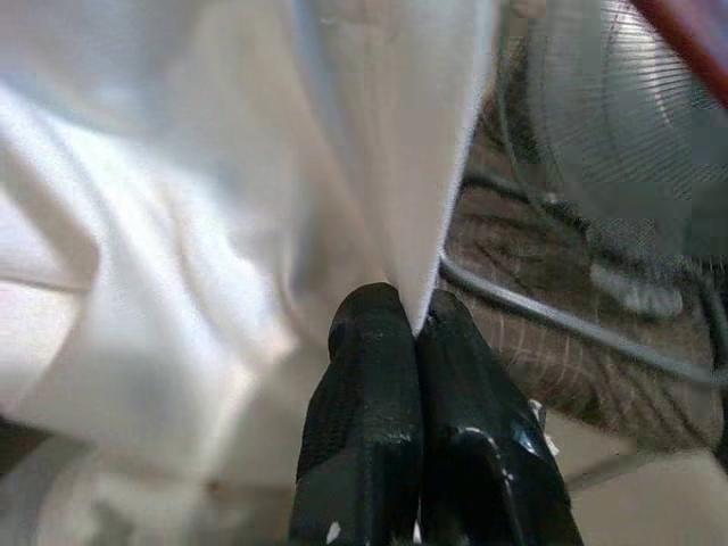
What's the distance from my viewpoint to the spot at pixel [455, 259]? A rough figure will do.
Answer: 23 in or so.
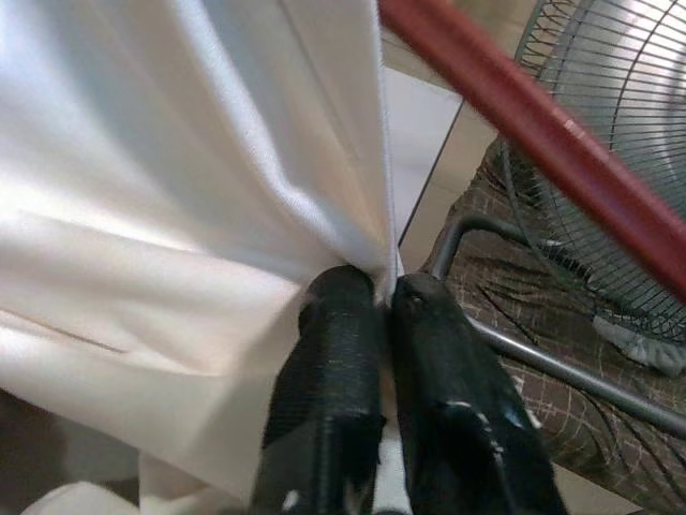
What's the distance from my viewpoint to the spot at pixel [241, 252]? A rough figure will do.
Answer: 4 in or so.
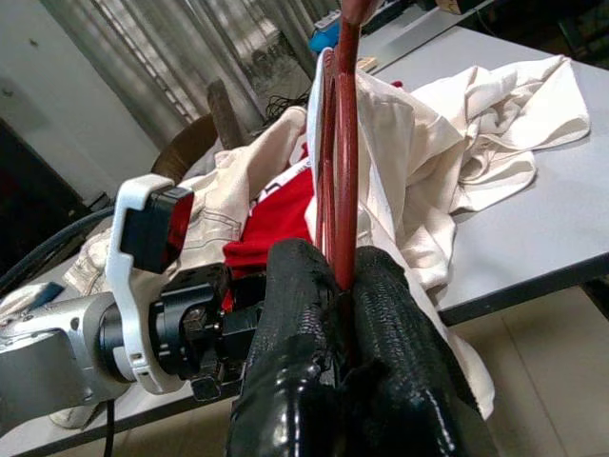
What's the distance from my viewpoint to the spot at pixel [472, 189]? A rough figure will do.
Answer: 12 in or so.
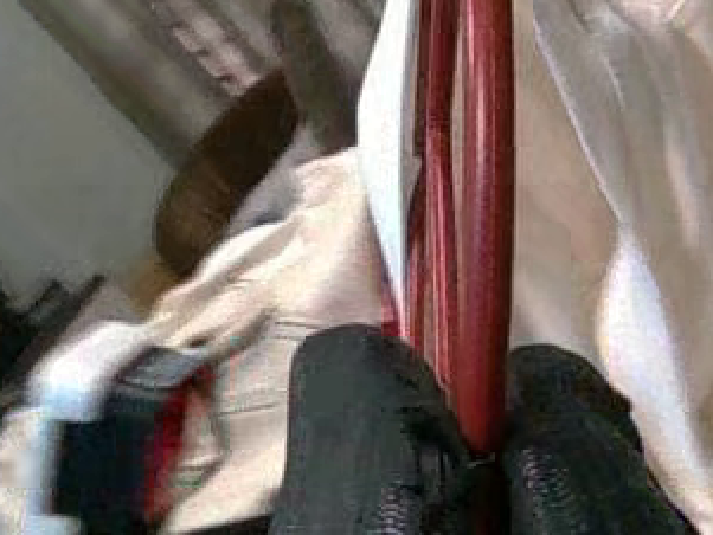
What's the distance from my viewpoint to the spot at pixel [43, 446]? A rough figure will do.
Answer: 8 in or so.
